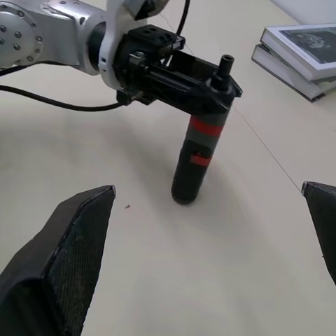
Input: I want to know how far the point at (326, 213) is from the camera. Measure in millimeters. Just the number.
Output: 84
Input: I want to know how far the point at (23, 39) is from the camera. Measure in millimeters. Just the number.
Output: 245
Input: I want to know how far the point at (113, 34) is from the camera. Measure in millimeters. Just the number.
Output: 230
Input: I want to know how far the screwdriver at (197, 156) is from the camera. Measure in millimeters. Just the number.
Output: 266
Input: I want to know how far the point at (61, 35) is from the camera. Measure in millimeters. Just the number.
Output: 250
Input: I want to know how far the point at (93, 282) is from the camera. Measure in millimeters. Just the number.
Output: 83
